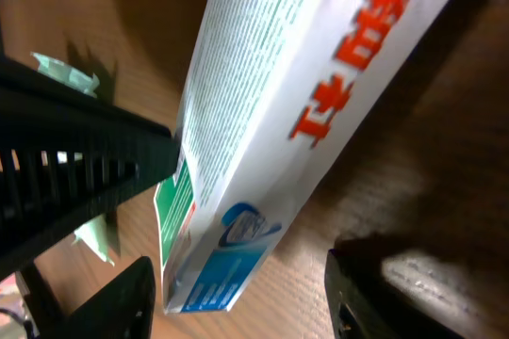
Tell me how far the end effector's fingertips are from the box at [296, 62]. Report lengths in inches.
2.6
